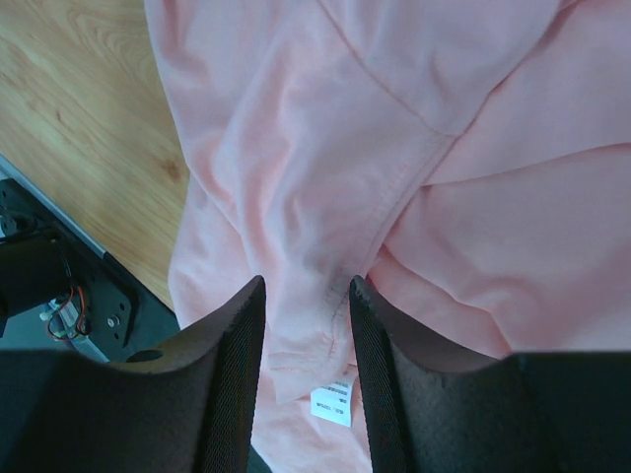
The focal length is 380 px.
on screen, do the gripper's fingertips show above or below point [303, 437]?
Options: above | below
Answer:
above
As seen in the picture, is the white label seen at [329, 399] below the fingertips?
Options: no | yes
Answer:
yes
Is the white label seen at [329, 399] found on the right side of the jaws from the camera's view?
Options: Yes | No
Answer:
Yes
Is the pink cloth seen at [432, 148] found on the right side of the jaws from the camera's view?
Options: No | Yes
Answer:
Yes
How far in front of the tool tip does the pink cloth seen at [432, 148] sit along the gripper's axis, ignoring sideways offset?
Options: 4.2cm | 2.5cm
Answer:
4.2cm
